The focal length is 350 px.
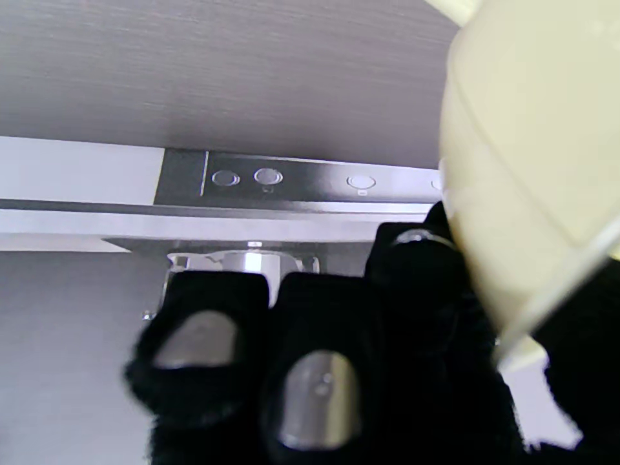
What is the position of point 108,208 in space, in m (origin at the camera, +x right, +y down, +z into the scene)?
(-0.184, -0.022, 0.354)

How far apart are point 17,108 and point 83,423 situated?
0.829ft

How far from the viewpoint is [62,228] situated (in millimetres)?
346

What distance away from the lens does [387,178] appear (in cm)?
39.8

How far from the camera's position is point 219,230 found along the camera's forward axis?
35.4 centimetres

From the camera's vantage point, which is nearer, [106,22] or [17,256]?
[106,22]

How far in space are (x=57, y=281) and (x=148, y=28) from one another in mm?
232

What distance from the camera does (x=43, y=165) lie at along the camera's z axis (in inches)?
14.20

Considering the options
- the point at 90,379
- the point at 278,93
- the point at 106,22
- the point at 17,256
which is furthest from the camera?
the point at 17,256

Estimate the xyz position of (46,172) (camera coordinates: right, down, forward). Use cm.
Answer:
(-24.1, -5.5, 35.9)

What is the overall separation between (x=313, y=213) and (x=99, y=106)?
20.1 centimetres

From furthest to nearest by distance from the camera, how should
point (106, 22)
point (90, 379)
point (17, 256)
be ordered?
1. point (17, 256)
2. point (90, 379)
3. point (106, 22)

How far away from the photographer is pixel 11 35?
0.23 meters

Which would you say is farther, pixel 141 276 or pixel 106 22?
pixel 141 276

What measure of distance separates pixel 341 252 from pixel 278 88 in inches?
6.63

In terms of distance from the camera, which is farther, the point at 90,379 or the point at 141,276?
the point at 141,276

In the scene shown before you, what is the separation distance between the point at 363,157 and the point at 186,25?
0.712 ft

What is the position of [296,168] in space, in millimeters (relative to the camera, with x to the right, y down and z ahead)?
(-13, -70, 390)

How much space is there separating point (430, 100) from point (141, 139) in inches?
10.74

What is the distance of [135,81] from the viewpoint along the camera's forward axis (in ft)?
0.88

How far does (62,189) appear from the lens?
356mm

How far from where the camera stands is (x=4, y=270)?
1.092 ft

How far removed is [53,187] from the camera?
14.01 inches
